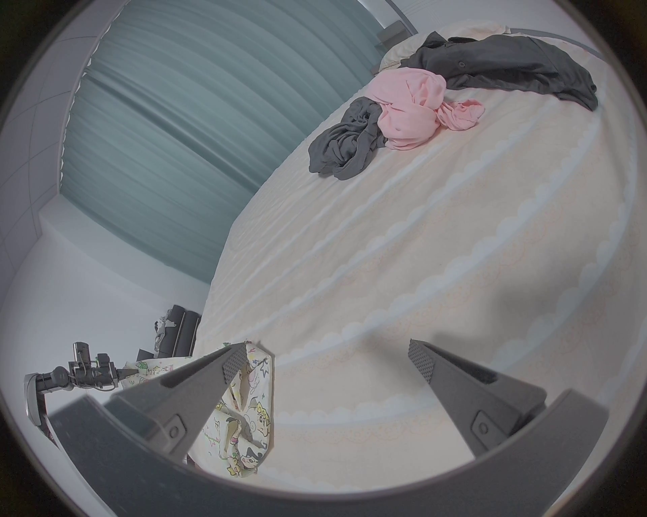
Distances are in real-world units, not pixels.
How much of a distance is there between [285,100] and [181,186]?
3.920 ft

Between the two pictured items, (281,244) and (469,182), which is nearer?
(469,182)

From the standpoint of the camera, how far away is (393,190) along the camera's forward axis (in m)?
0.218

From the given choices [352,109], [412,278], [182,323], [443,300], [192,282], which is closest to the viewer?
[443,300]

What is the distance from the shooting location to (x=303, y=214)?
385 millimetres

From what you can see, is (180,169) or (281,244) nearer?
(281,244)

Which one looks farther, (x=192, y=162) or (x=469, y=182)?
(x=192, y=162)

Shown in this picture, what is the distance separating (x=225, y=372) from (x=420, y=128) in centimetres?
33.2

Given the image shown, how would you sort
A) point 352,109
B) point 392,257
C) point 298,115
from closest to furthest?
1. point 392,257
2. point 352,109
3. point 298,115

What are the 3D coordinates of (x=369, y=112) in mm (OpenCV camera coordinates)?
(85, -265, 251)

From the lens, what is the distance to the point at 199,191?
1.356 m

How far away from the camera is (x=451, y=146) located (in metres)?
0.174

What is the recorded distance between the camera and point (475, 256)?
11.4 centimetres

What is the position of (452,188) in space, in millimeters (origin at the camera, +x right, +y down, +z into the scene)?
(140, -76, 153)

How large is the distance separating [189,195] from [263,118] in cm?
98.2

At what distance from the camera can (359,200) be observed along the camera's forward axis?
262 mm

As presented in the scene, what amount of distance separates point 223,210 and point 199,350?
141.2 cm

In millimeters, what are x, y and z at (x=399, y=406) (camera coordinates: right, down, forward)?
(58, 112, 101)

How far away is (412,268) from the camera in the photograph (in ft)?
0.500

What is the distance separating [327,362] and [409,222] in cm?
17.5

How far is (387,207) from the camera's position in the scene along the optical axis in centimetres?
21.2

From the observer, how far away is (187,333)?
1602mm

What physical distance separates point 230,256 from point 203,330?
35.3 centimetres
